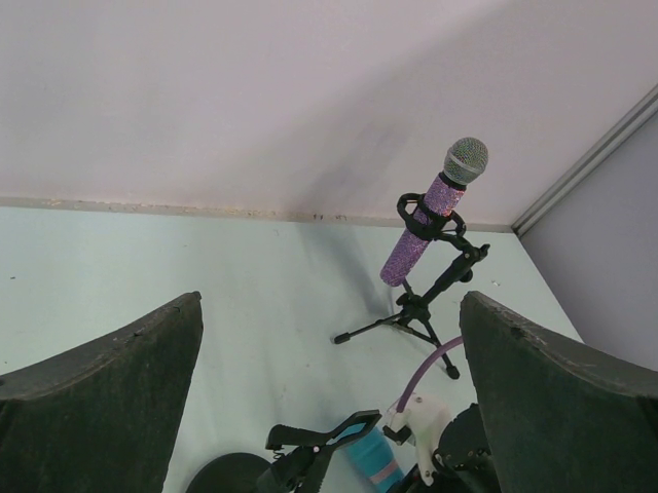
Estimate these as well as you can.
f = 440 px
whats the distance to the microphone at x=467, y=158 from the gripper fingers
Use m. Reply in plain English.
Estimated at 0.427 meters.

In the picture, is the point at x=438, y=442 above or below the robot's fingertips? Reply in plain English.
In the picture, the point at x=438, y=442 is below the robot's fingertips.

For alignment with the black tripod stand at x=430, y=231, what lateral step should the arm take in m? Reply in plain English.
Maybe 0.126 meters to the right.

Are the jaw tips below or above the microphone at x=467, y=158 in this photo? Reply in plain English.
The jaw tips appear below the microphone at x=467, y=158 in the photo.

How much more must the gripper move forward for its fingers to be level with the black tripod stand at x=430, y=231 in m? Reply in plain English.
0.307 meters.

